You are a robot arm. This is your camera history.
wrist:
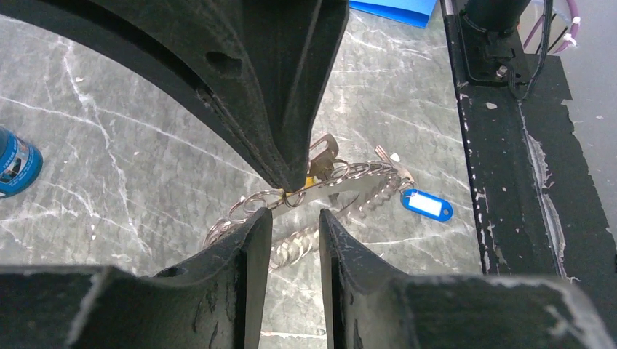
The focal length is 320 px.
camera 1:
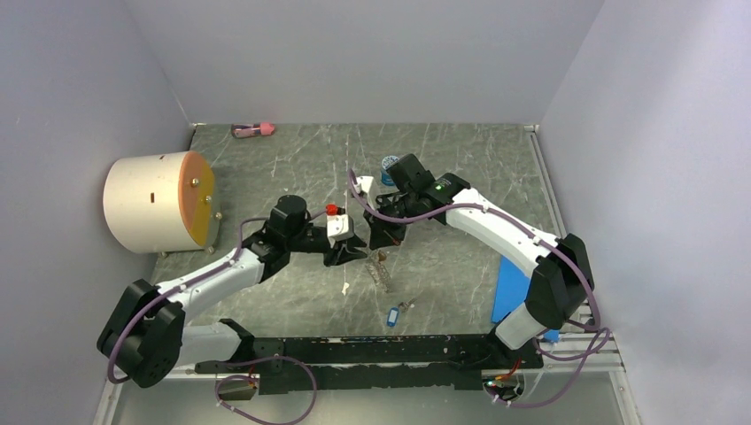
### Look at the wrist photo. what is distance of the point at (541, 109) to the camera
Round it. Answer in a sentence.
The z-distance from the camera to the point at (541, 109) is 13 in.

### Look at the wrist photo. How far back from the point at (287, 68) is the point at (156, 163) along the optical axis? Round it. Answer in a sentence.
The additional distance from the camera to the point at (156, 163), beyond the point at (287, 68), is 9 in.

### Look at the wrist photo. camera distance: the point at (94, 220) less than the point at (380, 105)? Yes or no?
Yes

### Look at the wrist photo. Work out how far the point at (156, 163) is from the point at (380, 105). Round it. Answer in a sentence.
As the crow flies, the point at (156, 163) to the point at (380, 105) is 10 in.

